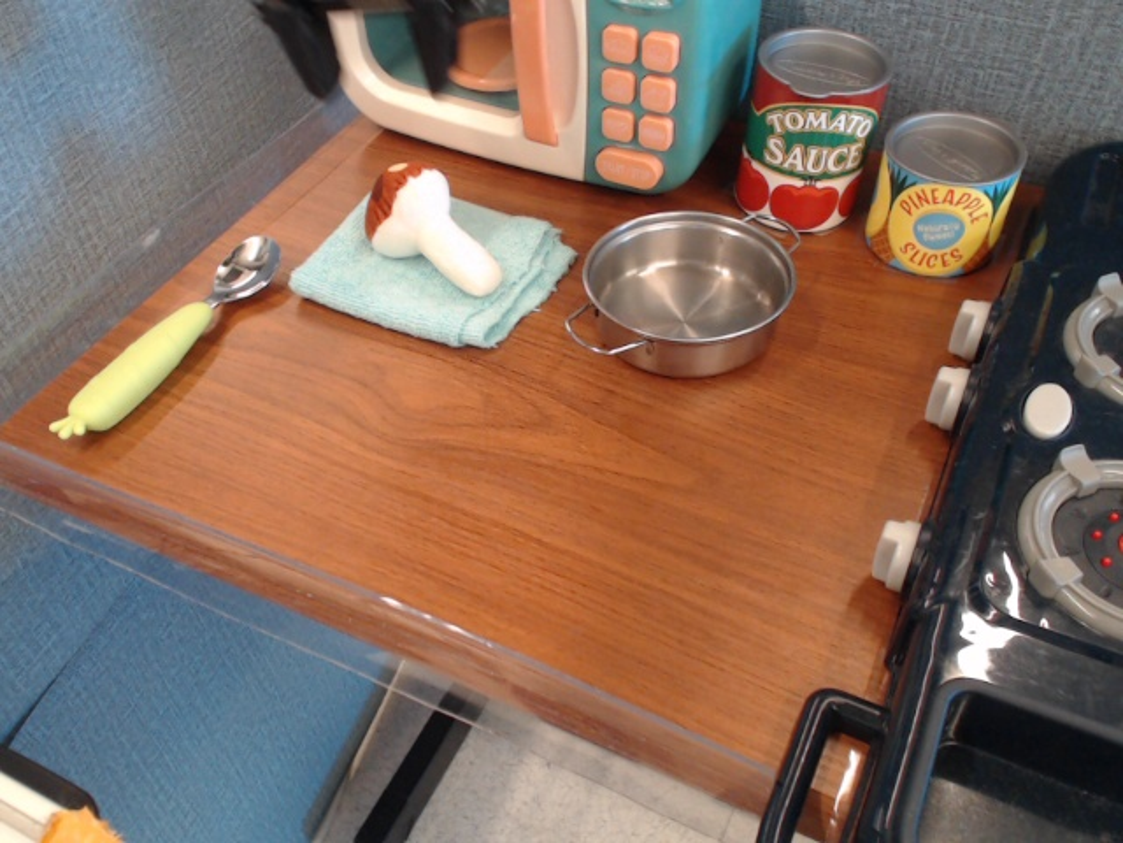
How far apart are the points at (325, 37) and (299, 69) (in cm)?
2.2
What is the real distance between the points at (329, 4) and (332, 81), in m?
0.043
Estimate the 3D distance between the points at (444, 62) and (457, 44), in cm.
2.2
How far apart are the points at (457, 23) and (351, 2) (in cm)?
4.7
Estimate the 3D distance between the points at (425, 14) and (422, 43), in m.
0.014
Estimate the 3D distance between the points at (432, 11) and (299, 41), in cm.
6.6
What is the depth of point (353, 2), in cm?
46.8
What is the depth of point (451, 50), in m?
0.493
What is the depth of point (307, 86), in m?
0.495
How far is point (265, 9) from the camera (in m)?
0.468
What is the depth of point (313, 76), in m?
0.490
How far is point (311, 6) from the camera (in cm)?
47.2
